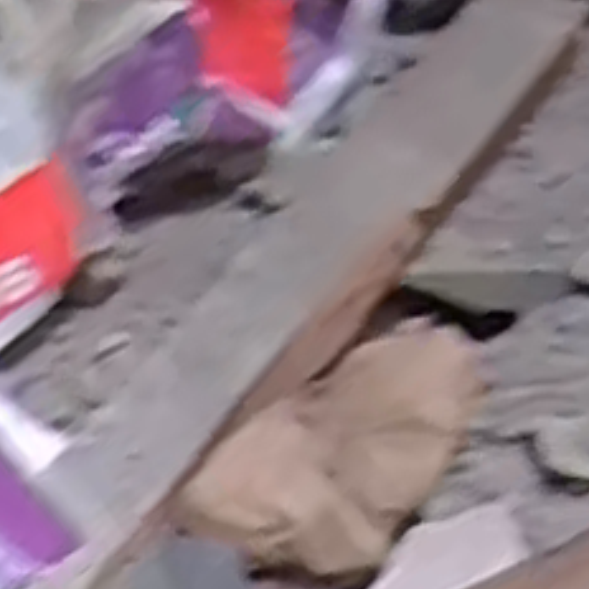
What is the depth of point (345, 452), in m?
0.65
